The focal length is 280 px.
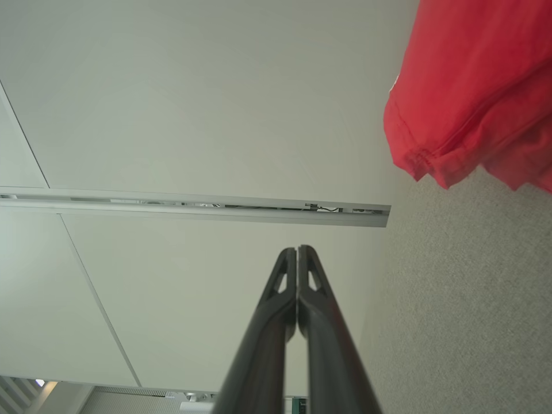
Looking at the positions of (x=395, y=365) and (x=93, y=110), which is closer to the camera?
(x=395, y=365)

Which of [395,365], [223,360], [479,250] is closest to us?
[479,250]

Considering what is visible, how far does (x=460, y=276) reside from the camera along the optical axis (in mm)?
230

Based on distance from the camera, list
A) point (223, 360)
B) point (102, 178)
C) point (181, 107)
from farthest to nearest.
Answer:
point (223, 360) > point (102, 178) > point (181, 107)

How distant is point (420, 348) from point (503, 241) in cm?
16.1

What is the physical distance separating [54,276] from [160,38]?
0.925 meters

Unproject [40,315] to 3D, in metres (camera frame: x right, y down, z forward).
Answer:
(-0.975, 0.451, 1.175)

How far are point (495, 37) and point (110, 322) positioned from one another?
1346 millimetres

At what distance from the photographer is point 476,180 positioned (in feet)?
0.738

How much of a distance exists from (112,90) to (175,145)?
184mm

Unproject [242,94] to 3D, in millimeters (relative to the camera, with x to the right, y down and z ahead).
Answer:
(-77, -261, 690)

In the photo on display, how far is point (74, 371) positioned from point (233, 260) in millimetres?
986

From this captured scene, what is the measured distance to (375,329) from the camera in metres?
0.465

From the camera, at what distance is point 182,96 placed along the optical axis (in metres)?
0.708

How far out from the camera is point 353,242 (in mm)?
832

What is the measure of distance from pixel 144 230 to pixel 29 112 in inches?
16.18

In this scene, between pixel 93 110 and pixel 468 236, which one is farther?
pixel 93 110

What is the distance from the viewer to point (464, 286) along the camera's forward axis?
8.77 inches

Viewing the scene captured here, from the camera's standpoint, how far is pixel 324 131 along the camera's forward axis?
0.708 metres

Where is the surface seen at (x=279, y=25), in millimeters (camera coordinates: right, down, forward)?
(8, -380, 621)

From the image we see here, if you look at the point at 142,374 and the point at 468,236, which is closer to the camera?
the point at 468,236

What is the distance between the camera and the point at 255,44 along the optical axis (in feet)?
2.106

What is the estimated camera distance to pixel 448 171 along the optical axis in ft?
0.533
